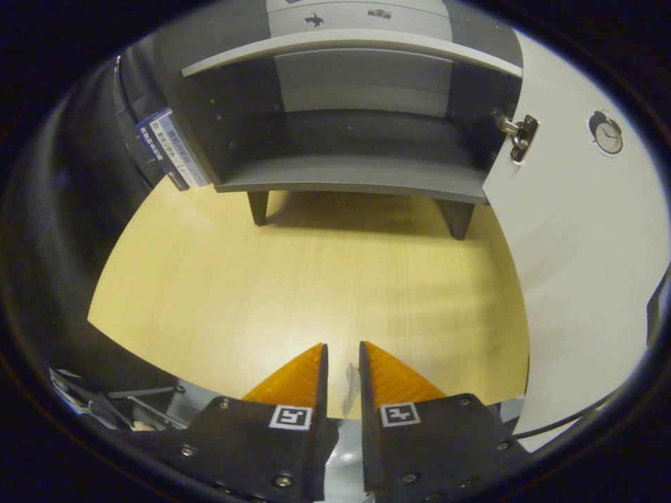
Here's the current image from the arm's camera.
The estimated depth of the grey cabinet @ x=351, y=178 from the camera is 24.2 centimeters.
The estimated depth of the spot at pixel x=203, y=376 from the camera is 23.2 centimeters.
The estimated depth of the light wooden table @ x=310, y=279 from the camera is 31.3 centimeters.
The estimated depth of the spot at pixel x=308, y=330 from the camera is 27.3 centimeters.
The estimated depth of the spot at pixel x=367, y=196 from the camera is 40.0 centimeters.
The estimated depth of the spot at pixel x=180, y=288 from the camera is 31.2 centimeters.
